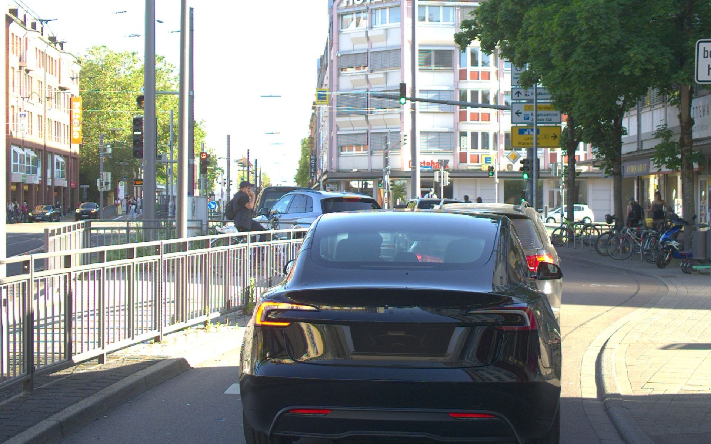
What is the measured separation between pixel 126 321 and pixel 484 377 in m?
4.86

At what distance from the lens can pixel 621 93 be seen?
32.4 metres

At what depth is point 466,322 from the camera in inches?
261

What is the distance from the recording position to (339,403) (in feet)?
21.9

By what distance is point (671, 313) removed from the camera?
1678 cm

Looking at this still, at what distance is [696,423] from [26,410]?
4.49m

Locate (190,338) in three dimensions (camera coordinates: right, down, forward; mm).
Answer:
(-1583, 1167, 12327)

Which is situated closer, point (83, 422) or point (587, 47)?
point (83, 422)

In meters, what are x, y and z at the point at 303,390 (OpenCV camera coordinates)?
(-0.26, 0.90, 6.67)

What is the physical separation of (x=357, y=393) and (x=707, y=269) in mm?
21509

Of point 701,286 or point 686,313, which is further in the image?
point 701,286

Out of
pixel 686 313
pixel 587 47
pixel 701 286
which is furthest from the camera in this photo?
pixel 587 47

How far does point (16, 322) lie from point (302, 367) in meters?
2.64

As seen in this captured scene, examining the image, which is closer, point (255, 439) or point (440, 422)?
point (440, 422)

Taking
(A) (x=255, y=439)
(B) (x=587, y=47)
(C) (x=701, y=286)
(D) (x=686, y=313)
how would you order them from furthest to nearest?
(B) (x=587, y=47) → (C) (x=701, y=286) → (D) (x=686, y=313) → (A) (x=255, y=439)

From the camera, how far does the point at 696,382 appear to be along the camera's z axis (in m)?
10.5

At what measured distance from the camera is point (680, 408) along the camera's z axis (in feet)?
30.2

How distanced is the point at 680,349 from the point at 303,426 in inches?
282

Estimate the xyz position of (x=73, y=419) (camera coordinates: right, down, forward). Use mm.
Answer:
(-1764, 1265, 8000)

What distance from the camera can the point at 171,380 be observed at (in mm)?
10178

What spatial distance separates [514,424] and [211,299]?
674cm

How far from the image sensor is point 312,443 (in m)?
6.68

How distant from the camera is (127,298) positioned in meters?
10.7
